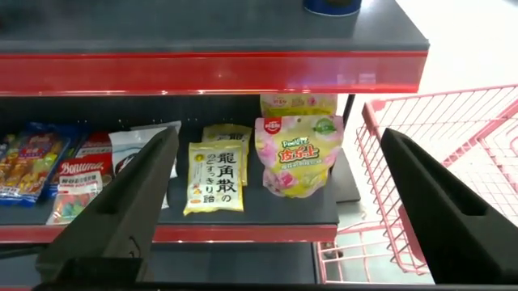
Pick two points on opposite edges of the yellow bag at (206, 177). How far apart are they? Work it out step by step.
True span ≈ 12.6 cm
Edges: (188, 178), (240, 177)
Apparent span = √((240 − 188)² + (178 − 177)²) = 52 px
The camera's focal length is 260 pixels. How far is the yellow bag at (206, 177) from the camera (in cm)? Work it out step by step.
Distance from the camera = focal length × true span ÷ apparent span = 260 × 12.6 ÷ 52 = 63.0 cm
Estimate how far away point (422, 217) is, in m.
0.092
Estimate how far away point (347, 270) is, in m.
0.940
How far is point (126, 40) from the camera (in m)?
0.278
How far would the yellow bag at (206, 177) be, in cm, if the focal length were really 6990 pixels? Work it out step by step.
Distance from the camera = focal length × true span ÷ apparent span = 6990 × 12.6 ÷ 52 = 1693.7 cm
